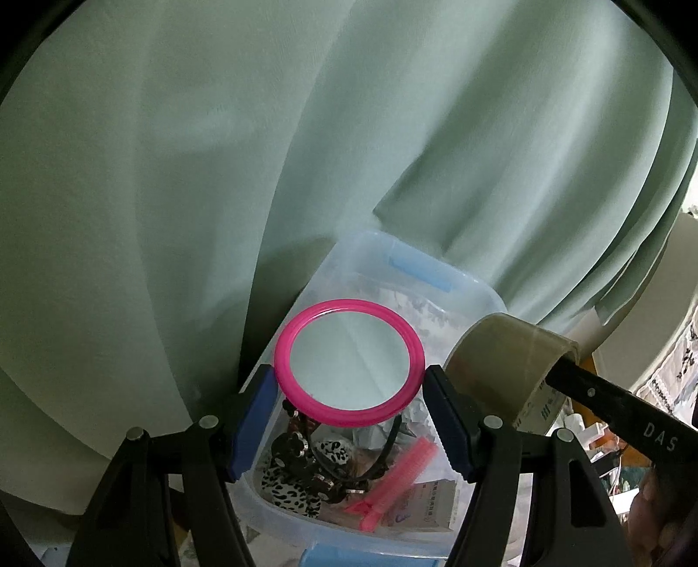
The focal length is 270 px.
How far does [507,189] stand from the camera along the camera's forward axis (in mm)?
315

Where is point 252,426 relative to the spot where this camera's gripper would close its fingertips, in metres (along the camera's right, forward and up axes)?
(-0.034, -0.045, -0.012)

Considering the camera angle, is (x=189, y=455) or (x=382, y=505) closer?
(x=189, y=455)

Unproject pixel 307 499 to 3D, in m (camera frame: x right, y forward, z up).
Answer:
(-0.035, 0.189, -0.179)

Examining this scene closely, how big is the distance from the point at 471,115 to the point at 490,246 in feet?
0.694

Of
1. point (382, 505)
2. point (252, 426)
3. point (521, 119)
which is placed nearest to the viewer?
point (252, 426)

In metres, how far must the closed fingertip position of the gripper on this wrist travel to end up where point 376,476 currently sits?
0.147

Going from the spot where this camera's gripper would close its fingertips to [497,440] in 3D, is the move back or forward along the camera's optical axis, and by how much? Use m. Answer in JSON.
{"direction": "back", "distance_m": 0.065}

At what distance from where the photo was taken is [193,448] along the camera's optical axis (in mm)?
62

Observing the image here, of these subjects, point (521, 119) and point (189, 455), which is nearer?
point (189, 455)

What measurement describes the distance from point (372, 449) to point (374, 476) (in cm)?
3.7

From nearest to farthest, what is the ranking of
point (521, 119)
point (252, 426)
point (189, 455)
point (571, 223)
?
1. point (189, 455)
2. point (252, 426)
3. point (521, 119)
4. point (571, 223)

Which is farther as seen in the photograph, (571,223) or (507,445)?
(571,223)

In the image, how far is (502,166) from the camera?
0.967ft

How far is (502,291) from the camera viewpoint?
0.468 metres

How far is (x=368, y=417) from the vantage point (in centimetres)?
10.8

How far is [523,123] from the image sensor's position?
0.795ft

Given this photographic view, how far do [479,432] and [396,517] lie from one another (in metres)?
0.182

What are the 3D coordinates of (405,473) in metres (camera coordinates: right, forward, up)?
(0.055, 0.210, -0.164)

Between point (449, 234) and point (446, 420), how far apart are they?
14.85 inches

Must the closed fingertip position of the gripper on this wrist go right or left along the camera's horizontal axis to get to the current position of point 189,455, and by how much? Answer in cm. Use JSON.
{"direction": "left", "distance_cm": 4.6}

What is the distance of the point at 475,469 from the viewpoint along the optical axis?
0.063 metres

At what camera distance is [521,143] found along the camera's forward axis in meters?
0.264

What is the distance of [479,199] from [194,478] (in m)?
0.423

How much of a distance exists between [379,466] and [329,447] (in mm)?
50

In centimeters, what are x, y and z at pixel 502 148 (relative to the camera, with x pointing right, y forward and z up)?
(21.1, 27.9, 20.4)

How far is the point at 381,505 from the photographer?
0.187 metres
